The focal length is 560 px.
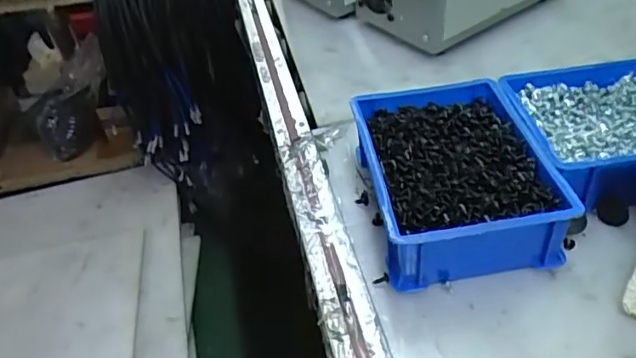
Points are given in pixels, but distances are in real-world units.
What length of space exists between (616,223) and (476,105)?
0.16 m

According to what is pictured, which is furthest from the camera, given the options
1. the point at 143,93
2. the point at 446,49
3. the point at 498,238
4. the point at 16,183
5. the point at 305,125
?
the point at 16,183

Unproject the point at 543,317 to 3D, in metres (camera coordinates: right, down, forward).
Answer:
(0.168, 0.103, 0.410)

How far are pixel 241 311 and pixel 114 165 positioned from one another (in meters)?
0.44

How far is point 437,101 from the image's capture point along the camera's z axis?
535 millimetres

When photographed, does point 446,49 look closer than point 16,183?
Yes

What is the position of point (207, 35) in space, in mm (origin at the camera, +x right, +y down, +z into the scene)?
(-201, -262, 1015)

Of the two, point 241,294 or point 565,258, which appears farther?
point 241,294

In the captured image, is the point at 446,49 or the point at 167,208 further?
the point at 167,208

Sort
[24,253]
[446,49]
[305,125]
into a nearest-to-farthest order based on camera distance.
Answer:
[305,125] < [446,49] < [24,253]

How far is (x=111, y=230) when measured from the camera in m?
1.12

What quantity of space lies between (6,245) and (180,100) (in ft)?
1.55

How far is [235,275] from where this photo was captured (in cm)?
128.9

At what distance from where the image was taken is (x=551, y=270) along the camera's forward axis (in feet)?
1.42

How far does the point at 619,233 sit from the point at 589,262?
45mm

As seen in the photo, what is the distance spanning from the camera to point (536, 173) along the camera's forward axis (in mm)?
444

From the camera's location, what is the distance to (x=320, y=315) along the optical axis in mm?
431

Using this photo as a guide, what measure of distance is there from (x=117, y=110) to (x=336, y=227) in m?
0.86

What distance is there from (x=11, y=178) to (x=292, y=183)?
0.98 metres

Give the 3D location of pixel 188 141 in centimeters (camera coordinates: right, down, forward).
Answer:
(-25.6, -7.5, 111.9)

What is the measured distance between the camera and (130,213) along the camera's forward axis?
114.8 cm

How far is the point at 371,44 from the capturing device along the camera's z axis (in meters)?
0.73

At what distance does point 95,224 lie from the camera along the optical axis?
1.16m
